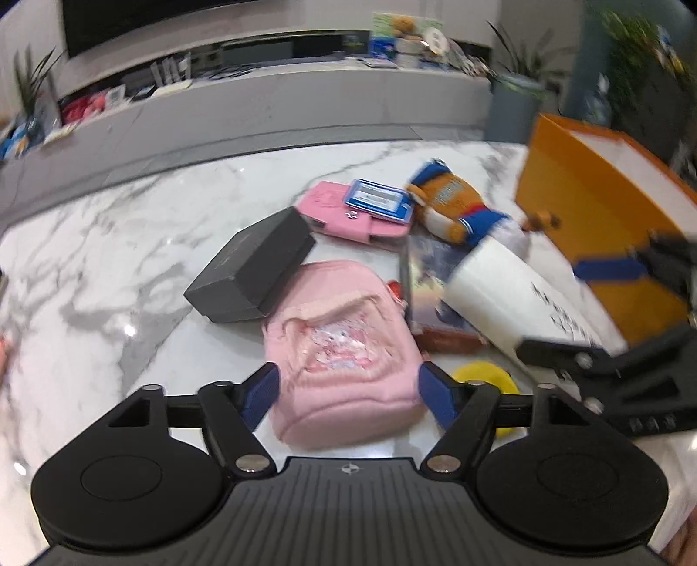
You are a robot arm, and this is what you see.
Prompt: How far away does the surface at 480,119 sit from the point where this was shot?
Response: 1.51 m

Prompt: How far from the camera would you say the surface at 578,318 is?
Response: 0.18 m

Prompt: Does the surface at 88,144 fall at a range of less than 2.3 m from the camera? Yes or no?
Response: Yes

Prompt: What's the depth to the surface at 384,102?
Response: 1.39 m

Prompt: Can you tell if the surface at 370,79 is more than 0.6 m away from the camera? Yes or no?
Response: Yes

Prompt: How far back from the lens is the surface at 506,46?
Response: 1.32 m

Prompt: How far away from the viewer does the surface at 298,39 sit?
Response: 1.30 m

